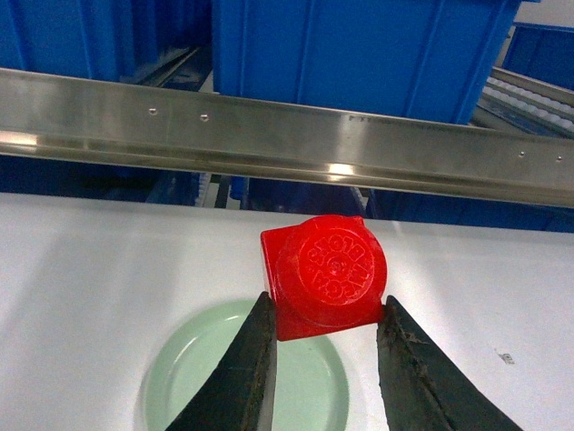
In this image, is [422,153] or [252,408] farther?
[422,153]

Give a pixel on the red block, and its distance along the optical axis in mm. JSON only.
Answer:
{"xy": [325, 277], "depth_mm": 92}

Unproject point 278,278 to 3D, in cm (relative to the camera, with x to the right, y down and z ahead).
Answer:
(-0.2, 1.6, 9.4)

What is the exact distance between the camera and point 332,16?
1.254ft

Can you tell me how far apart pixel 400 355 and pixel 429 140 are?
16.82 inches

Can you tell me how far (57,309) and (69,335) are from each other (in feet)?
0.125

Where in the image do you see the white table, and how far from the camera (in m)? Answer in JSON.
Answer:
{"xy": [87, 270], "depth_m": 0.425}

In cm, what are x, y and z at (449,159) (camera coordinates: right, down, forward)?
(21.5, -7.4, 47.5)

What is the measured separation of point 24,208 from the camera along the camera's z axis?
0.487 m

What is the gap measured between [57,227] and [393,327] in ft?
1.643

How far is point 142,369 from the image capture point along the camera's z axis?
13.56 inches

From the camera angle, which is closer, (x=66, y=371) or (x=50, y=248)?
(x=66, y=371)

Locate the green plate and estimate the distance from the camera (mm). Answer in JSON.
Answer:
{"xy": [303, 385], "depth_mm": 348}

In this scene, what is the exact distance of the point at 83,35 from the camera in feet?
1.211

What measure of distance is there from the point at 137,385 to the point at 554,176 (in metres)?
0.588

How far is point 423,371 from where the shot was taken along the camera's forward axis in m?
0.070

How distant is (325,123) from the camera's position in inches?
17.08

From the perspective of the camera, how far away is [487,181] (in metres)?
0.503

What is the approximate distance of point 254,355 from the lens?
2.88 inches

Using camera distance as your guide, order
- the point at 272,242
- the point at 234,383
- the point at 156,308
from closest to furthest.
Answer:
the point at 234,383 → the point at 272,242 → the point at 156,308
